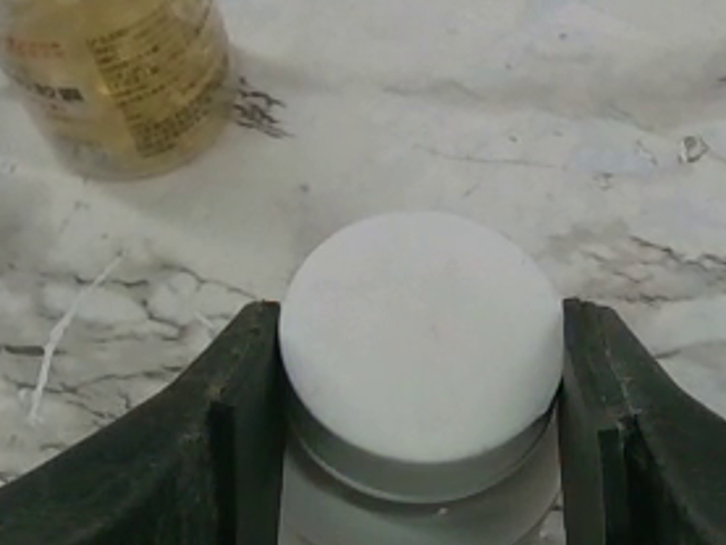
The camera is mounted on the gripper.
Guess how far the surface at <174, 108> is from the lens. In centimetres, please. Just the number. 23.9
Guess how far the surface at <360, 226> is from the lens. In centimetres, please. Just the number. 14.5
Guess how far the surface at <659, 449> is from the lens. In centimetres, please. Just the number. 8.9
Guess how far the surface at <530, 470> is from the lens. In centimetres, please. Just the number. 14.1
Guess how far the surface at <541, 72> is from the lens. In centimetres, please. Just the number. 26.3
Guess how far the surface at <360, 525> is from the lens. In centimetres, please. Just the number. 14.3
